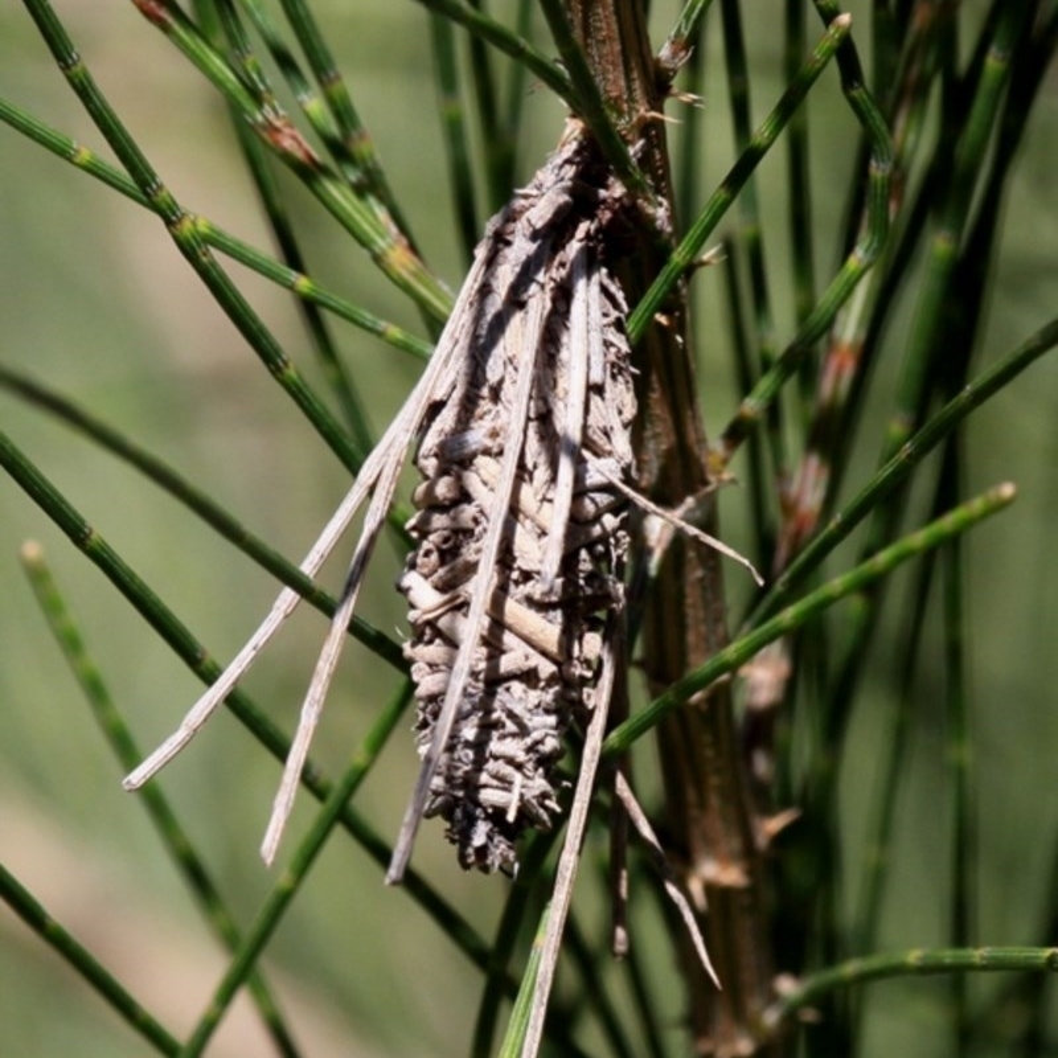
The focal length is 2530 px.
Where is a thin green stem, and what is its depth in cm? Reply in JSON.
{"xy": [806, 614], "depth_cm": 13.0}
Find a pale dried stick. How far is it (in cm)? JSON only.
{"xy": [482, 578], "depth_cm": 12.3}
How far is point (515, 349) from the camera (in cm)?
13.0
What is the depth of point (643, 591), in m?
0.143
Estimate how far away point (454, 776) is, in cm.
12.6
